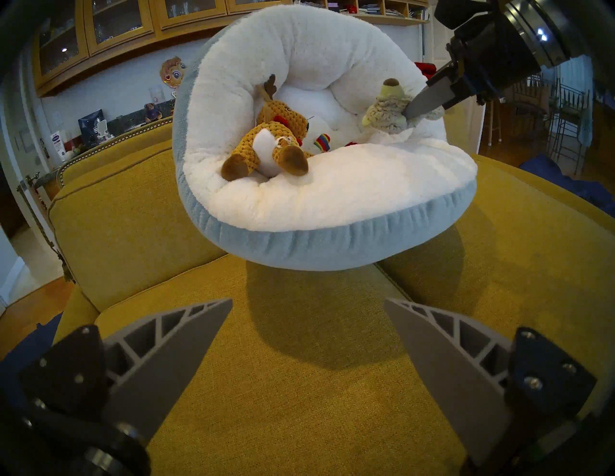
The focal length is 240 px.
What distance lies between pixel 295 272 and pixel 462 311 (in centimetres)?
25.8

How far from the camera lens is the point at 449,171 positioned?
278 mm

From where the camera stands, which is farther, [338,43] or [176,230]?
[176,230]

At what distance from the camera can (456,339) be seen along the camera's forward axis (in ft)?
0.21

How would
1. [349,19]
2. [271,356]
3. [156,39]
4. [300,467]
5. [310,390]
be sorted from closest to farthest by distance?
1. [300,467]
2. [310,390]
3. [271,356]
4. [349,19]
5. [156,39]

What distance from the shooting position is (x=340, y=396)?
0.774 feet

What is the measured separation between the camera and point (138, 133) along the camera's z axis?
597 mm

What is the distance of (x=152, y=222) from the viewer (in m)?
0.46

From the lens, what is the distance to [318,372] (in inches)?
10.26

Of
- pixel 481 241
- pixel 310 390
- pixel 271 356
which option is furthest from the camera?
pixel 481 241

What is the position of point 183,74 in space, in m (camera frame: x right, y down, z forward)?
(-0.882, -1.164, 1.449)

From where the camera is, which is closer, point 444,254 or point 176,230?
point 444,254

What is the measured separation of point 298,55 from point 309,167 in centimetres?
22.8

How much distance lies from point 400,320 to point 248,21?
0.38m

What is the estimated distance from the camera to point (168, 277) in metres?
0.49

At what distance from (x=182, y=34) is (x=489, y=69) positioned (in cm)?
171.4

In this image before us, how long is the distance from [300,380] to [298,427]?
0.163ft

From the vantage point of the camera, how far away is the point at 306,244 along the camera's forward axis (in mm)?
221

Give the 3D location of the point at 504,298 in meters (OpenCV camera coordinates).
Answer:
(0.286, 0.087, 0.299)

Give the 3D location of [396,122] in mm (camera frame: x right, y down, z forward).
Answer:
(113, -147, 282)

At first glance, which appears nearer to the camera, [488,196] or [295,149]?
[295,149]

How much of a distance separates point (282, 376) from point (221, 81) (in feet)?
1.18

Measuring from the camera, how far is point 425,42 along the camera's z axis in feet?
6.75
